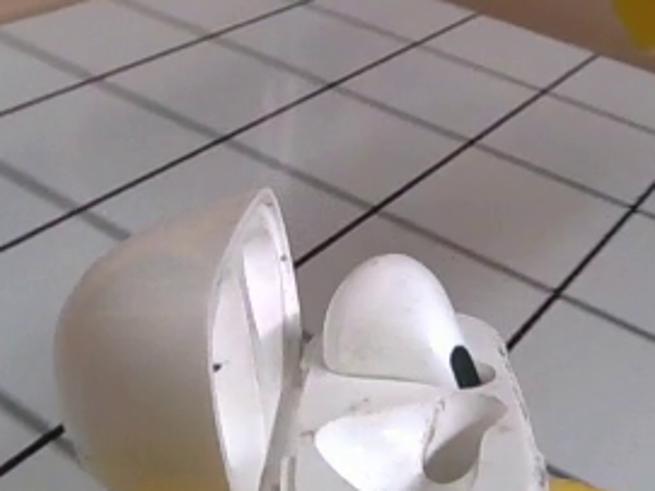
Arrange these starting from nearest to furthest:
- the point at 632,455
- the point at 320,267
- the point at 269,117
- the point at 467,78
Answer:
the point at 632,455
the point at 320,267
the point at 269,117
the point at 467,78

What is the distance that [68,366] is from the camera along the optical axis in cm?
7.2

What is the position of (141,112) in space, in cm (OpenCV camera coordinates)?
(-10.3, -7.4, 53.6)

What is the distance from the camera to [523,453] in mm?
72

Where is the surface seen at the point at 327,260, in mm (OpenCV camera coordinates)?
(1, 6, 437)

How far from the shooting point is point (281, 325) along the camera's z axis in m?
0.09

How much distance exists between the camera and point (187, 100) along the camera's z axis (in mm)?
553

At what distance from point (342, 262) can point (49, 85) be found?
0.740 ft

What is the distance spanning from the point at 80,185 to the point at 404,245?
0.521ft

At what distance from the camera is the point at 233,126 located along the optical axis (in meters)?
0.53

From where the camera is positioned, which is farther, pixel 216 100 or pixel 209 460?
pixel 216 100

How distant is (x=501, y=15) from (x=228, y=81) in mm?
305

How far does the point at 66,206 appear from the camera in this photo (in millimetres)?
454

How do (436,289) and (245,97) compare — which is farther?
(245,97)

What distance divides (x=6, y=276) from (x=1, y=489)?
114mm

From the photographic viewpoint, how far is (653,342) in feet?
1.33

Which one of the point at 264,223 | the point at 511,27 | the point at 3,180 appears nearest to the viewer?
the point at 264,223

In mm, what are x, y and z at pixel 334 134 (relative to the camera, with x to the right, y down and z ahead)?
(5, -63, 536)

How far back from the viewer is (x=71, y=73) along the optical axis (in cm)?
56.8

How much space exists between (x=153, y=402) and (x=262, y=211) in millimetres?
27

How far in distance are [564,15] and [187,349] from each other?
0.74 meters

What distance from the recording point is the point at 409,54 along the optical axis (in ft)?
2.11

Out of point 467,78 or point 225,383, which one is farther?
point 467,78
